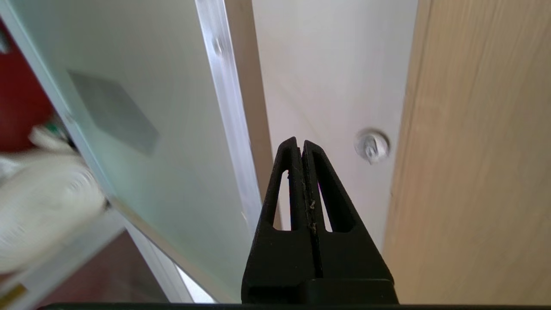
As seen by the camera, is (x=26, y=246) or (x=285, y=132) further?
(x=26, y=246)

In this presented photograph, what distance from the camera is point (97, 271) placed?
2.391 ft

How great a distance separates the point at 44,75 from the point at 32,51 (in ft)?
0.151

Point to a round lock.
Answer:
[372,146]

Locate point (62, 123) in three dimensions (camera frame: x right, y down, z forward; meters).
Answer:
(-0.525, -0.079, 0.678)

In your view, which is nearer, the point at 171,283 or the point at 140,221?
the point at 140,221

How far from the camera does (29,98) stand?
0.668 m

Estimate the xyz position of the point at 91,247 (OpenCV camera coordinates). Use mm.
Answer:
(-469, 230, 701)

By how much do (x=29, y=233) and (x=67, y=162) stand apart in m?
0.170

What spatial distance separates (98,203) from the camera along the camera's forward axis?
72.9 cm

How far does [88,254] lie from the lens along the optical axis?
69.9 centimetres

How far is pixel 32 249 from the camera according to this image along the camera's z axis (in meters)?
0.618

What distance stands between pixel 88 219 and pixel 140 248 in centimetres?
18.1

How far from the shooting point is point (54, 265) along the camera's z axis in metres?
0.634

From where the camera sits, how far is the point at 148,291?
89.0 centimetres

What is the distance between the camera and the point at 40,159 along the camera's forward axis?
621 mm

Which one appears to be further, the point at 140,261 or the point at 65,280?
the point at 140,261

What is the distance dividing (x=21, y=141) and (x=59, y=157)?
0.413 ft
